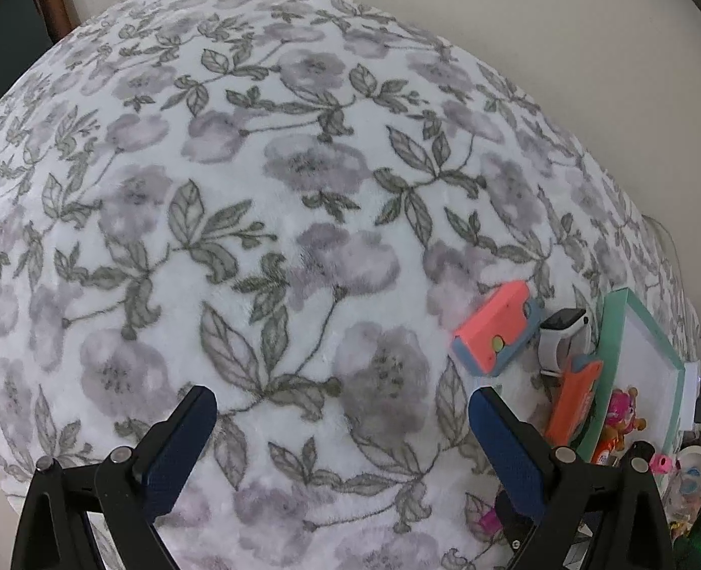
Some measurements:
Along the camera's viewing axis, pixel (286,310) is 0.18 metres out.
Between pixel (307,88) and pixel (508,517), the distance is 0.35 metres.
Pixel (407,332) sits 0.19 metres from the camera.
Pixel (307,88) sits 0.23 metres from the camera.
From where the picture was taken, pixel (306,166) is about 0.21 metres away.
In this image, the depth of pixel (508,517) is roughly 0.12 metres.
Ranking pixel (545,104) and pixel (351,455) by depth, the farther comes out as pixel (545,104).
